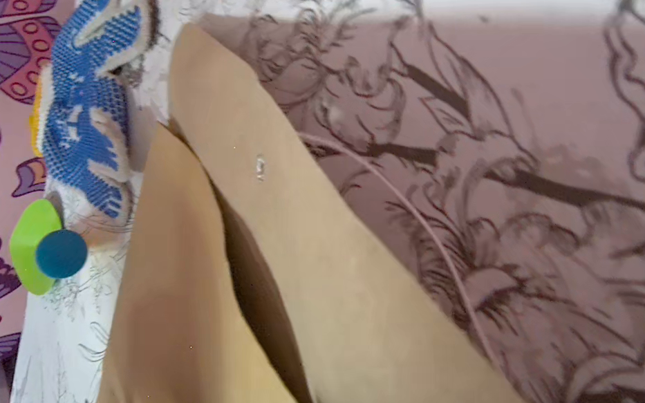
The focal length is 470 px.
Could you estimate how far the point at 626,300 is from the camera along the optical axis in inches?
3.51

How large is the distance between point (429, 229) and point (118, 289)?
0.20 metres

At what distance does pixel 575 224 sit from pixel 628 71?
0.101 ft

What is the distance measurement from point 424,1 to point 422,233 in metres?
0.06

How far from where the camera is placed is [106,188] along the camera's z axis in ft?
0.94

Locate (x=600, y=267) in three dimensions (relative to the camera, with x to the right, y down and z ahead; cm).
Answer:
(5.7, 1.3, 9.3)

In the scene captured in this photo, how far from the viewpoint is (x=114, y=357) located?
0.885 ft

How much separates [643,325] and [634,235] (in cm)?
1.6

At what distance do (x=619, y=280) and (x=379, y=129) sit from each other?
72mm

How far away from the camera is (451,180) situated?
0.12 metres

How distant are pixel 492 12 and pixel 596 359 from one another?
0.08 metres

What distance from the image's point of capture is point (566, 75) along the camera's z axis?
98mm

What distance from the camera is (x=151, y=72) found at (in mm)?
262

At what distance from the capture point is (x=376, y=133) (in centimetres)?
13.9

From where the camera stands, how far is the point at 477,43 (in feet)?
0.37

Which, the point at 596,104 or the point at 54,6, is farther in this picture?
the point at 54,6

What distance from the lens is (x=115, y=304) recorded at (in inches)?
10.64

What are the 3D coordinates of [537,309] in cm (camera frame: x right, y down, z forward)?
(4.8, 2.2, 10.2)

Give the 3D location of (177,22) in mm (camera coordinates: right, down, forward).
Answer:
(-73, -86, 241)
